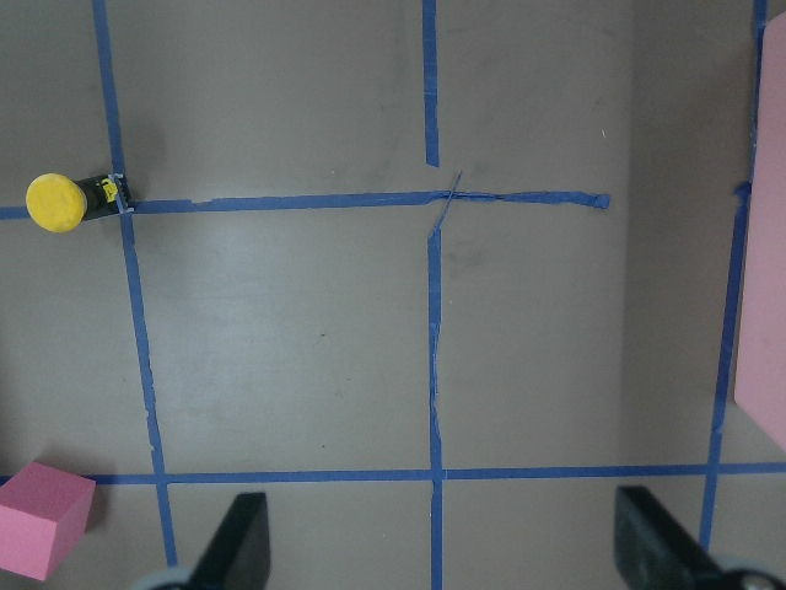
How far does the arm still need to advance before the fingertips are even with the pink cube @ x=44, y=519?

26.9 centimetres.

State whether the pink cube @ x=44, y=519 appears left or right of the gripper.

Hmm, left.

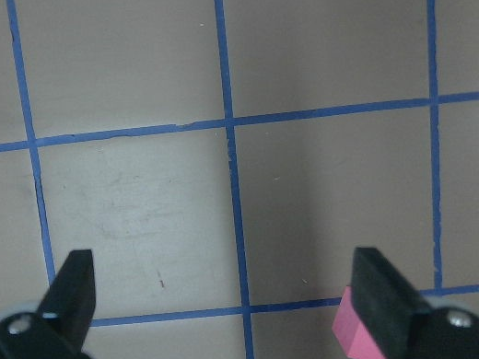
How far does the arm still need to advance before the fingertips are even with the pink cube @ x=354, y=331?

29.0 centimetres.

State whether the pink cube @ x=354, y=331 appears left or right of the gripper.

Hmm, right.

